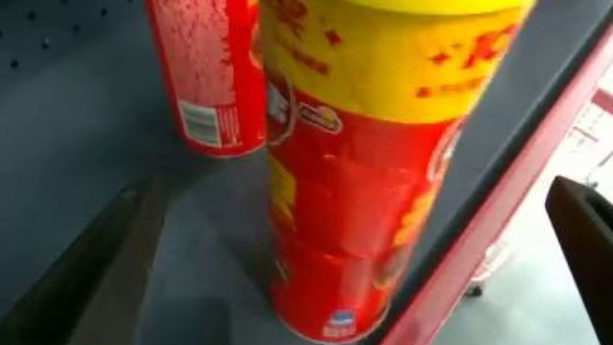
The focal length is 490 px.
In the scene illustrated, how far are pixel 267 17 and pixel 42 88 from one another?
11.57 inches

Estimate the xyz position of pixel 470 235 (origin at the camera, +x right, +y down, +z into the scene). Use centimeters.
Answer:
(10.3, 4.0, 30.2)

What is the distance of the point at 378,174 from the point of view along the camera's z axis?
0.451 ft

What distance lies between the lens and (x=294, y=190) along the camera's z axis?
0.519 feet

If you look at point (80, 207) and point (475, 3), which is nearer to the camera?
point (475, 3)

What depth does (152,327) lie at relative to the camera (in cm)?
25.8

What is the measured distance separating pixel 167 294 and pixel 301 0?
0.209m

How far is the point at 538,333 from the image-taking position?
126.2 centimetres

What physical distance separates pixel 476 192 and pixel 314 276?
0.163 metres

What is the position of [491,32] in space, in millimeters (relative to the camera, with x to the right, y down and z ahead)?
(38, -29, 103)

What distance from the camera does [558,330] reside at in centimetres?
127.1

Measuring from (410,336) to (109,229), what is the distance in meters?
0.218

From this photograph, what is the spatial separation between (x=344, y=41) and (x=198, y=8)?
5.81 inches

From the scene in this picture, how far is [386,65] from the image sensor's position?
0.349ft

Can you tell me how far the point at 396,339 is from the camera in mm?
264

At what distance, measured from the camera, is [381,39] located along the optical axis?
0.334ft

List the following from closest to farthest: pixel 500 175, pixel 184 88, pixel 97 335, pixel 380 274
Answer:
pixel 97 335, pixel 380 274, pixel 184 88, pixel 500 175

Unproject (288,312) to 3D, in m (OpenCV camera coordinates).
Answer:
(-0.009, 0.070, 0.243)

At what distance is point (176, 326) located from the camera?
0.259 meters

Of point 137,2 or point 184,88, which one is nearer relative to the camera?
point 184,88

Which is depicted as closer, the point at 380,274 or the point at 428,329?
the point at 380,274

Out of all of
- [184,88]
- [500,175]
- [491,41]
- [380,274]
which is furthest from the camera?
[500,175]
